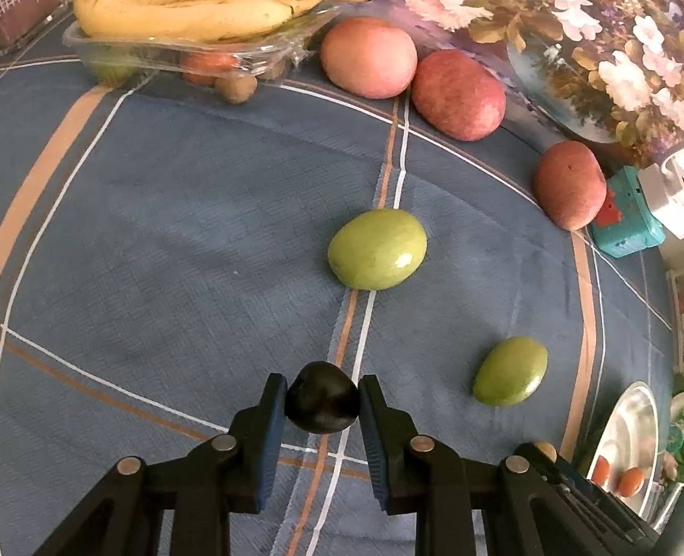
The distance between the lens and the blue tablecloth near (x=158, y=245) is 144 mm.
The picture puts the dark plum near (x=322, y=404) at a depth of 106 mm.
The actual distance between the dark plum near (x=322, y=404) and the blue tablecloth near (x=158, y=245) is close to 114 mm.
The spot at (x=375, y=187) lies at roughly 190 mm from the camera.
